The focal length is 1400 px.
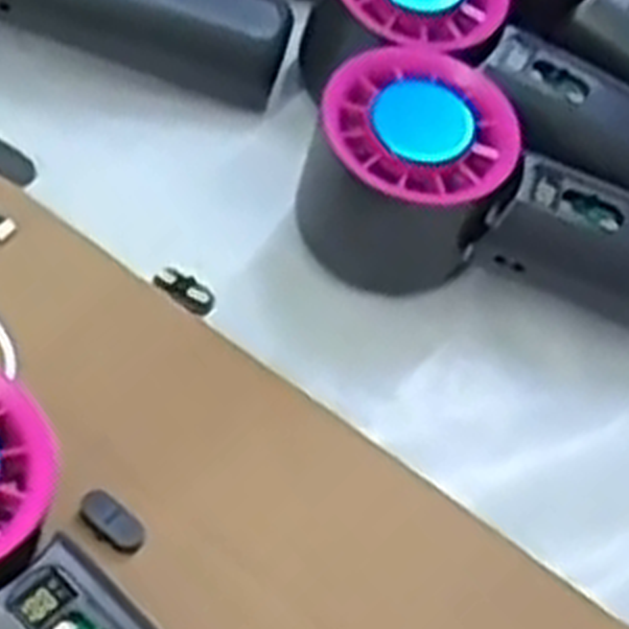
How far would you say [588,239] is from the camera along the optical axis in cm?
41.2

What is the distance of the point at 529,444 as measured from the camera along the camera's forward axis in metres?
0.42

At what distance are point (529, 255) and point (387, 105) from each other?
0.06m

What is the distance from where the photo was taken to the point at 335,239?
1.427 ft

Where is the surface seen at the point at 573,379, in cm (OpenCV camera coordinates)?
(7.8, 2.0, 43.0)

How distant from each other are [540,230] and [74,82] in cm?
14.8

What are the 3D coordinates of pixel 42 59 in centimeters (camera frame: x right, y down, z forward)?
(-8.4, -7.9, 43.2)

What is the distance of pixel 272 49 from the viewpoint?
1.431 ft

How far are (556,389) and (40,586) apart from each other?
18.1 centimetres

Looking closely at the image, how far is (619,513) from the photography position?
40.8cm

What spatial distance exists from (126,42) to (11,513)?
178 millimetres

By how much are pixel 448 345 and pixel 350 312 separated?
0.03 meters

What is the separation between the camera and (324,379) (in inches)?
16.49

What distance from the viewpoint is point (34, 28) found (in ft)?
1.43

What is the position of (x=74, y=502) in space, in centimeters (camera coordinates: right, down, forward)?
(-6.5, 5.1, 37.4)

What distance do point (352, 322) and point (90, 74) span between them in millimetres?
112

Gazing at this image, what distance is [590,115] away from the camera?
1.459ft

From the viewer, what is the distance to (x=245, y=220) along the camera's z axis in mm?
428
